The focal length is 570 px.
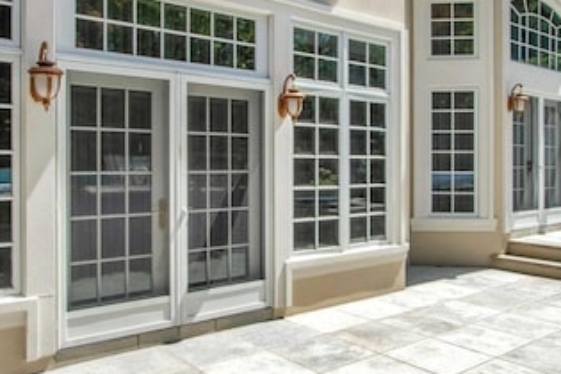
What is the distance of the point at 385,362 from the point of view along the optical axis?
15.0 ft

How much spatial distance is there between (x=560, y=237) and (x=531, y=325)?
3.67 metres

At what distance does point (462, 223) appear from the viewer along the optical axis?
27.3 ft

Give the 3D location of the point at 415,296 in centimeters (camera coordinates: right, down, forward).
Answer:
(161, 128, 671)

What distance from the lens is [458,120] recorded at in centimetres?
837

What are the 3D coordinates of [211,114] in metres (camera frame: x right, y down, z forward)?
(-0.65, -0.69, 5.41)

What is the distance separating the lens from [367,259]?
6.58 metres

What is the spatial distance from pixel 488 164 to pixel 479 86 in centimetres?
116

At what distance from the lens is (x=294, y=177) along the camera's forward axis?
5.97 metres

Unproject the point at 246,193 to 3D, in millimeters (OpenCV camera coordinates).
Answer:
(-332, 55, 5739)

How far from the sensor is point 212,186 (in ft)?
18.1

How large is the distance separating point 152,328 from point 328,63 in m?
3.28

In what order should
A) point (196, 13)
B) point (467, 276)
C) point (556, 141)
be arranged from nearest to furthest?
point (196, 13) → point (467, 276) → point (556, 141)

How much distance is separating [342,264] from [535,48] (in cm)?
522

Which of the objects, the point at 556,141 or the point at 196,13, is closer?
the point at 196,13

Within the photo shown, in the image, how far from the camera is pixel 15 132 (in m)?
4.25

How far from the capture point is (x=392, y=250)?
683 centimetres

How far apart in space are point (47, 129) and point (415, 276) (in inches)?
207

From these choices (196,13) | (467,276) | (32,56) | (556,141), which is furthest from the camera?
(556,141)

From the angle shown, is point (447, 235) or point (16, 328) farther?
point (447, 235)

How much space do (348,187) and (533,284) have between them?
296 cm

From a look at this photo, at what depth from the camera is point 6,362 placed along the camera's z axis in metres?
4.30

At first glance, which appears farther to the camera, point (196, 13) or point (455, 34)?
point (455, 34)
